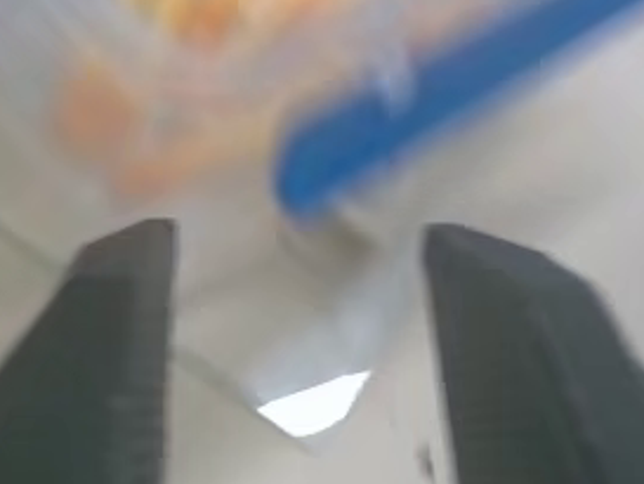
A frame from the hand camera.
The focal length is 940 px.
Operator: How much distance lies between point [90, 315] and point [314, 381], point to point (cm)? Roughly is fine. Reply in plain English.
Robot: Roughly 14 centimeters in a straight line.
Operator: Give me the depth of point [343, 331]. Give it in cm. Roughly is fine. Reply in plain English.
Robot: Around 22 centimeters.
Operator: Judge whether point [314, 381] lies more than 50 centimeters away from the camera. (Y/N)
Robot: N.
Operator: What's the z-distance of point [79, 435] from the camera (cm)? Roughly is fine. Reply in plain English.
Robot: 6 centimeters or so.
